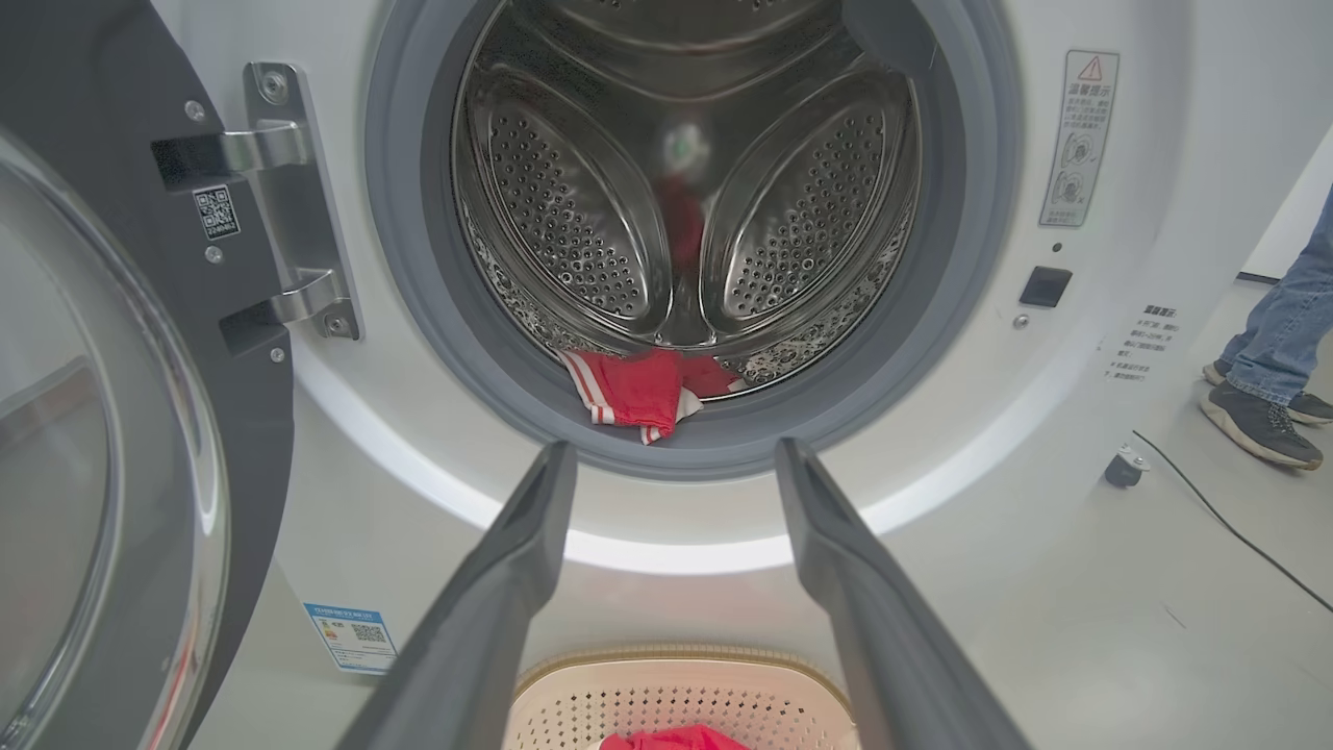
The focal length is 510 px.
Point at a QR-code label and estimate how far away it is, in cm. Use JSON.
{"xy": [215, 206], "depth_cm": 19.8}
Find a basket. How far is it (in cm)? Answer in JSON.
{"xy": [747, 691], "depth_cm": 40.3}
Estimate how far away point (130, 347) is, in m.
0.17
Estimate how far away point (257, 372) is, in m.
0.23
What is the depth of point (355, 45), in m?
0.20
